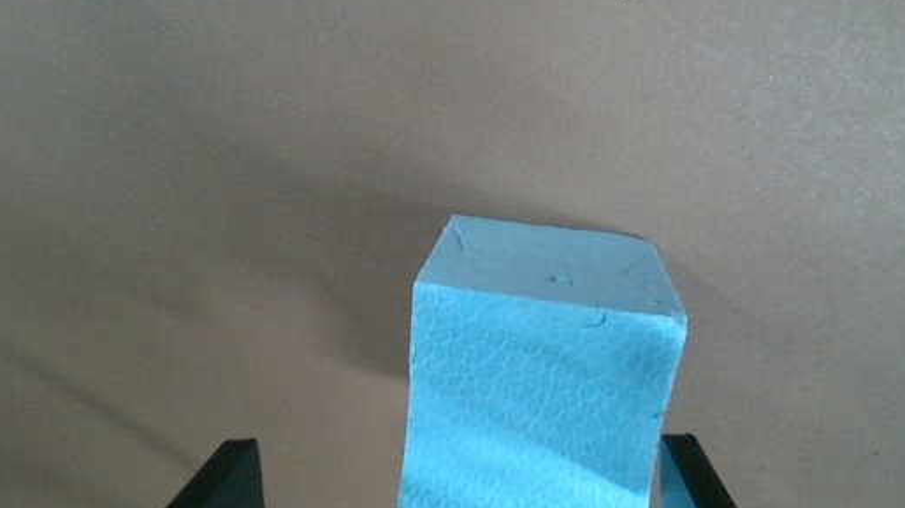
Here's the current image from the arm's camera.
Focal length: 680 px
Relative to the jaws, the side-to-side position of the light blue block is 0.8 inches right.
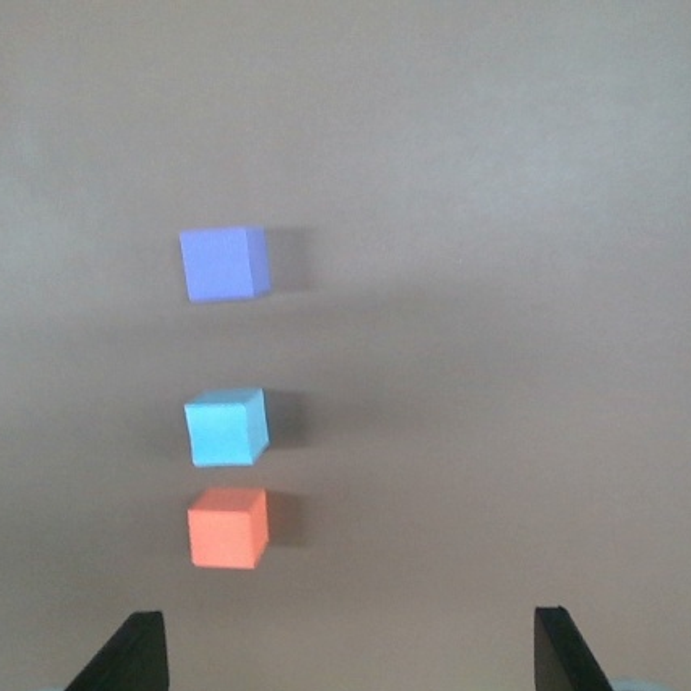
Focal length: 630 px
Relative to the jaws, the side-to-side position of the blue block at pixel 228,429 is 5.4 inches left.
